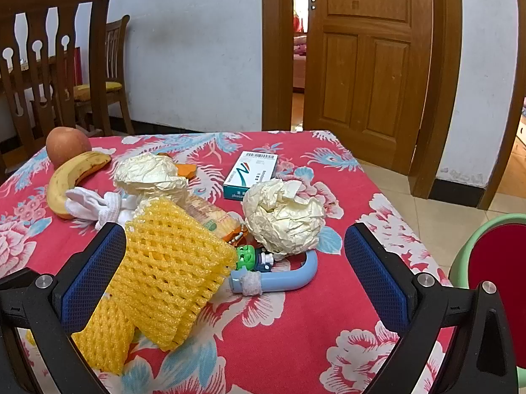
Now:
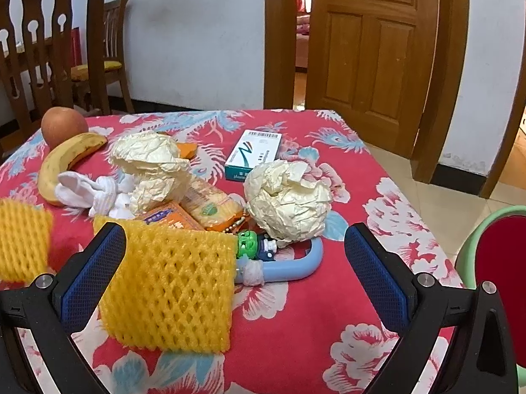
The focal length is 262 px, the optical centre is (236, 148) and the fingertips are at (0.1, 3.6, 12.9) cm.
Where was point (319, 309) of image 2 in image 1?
[315, 316]
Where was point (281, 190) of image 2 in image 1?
[277, 207]
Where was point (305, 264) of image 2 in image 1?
[300, 275]
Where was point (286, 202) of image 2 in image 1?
[281, 217]
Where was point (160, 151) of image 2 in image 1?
[155, 171]
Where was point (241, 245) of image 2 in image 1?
[240, 257]
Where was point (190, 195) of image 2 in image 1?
[191, 213]
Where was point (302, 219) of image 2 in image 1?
[296, 233]
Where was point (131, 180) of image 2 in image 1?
[134, 199]
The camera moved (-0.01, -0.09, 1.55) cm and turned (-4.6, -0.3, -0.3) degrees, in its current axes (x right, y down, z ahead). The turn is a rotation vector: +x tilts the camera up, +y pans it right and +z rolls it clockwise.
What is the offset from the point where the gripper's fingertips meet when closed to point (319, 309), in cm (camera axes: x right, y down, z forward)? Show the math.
Same point in image 1: (315, 316)
Lens distortion: too large to triangulate
Estimated depth ≈ 14.6 cm
Right of the camera ≈ 5.6 cm
Down from the camera ≈ 10.9 cm
From the fingertips = (right, down, depth) − fingertips = (5.6, 10.9, 14.6) − (0.1, 3.6, 12.9) = (5.5, 7.3, 1.7) cm
Between the fingers? no
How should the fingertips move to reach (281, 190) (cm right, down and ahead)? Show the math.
Same point in image 1: (277, 207)
Lens distortion: small
Corrected for the turn = (277, 207) rotated by (4.6, 0.3, 0.3) degrees = (278, 185)
Parallax in y = 185 − 190 = -5 px, too small to triangulate
Estimated depth ≈ 18.2 cm
Right of the camera = (x − centre x) × depth ÷ focal length = (281 − 236) × 18.2 ÷ 262 = 3.1 cm
Down from the camera = (y − centre y) × depth ÷ focal length = (190 − 148) × 18.2 ÷ 262 = 2.9 cm
From the fingertips = (right, down, depth) − fingertips = (3.1, 2.9, 18.2) − (0.1, 3.6, 12.9) = (3.0, -0.7, 5.3) cm
Between the fingers? no
